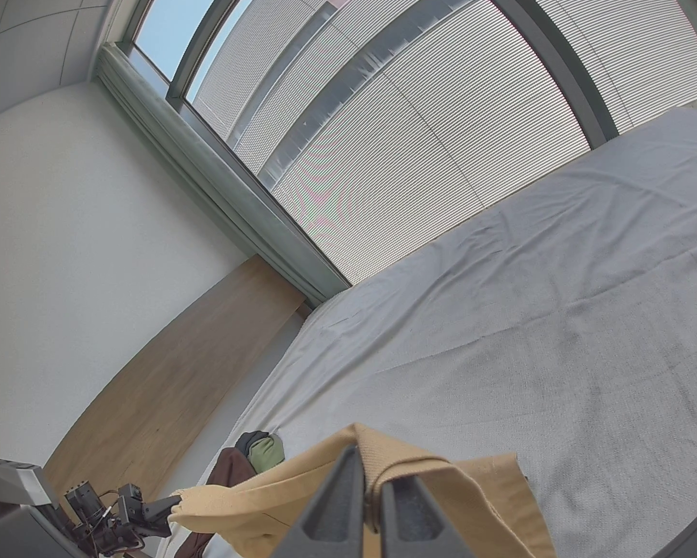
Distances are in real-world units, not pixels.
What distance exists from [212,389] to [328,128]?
1.223 meters

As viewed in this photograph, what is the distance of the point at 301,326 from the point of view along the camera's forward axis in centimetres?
138.1

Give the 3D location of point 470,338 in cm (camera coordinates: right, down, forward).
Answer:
(20.4, 9.6, 38.0)

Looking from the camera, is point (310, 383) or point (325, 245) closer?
point (310, 383)

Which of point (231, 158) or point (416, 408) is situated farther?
point (231, 158)

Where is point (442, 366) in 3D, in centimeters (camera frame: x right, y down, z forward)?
(15.5, 14.1, 37.6)

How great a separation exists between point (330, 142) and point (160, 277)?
100.1 cm

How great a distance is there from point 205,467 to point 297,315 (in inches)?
34.88

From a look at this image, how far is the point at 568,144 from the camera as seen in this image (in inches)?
27.51

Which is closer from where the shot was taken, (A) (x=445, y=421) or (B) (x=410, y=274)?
(A) (x=445, y=421)

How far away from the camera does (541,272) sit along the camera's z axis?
369 millimetres

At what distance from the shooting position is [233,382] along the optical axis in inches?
38.69

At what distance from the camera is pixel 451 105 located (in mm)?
821

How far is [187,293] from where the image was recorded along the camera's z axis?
3.629 ft

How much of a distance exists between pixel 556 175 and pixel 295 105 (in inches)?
43.30

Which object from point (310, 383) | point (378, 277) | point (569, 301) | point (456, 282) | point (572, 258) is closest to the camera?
point (569, 301)

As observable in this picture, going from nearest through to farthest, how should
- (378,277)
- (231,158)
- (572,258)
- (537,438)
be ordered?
(537,438)
(572,258)
(378,277)
(231,158)

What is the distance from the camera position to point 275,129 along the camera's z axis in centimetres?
115.0

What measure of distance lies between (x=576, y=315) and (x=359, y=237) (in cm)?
106.4

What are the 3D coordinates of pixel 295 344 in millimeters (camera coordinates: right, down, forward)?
(-257, 307, 1154)

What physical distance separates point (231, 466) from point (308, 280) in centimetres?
99.9

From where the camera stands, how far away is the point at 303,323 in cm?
135.0

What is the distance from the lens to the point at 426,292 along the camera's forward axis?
626 mm
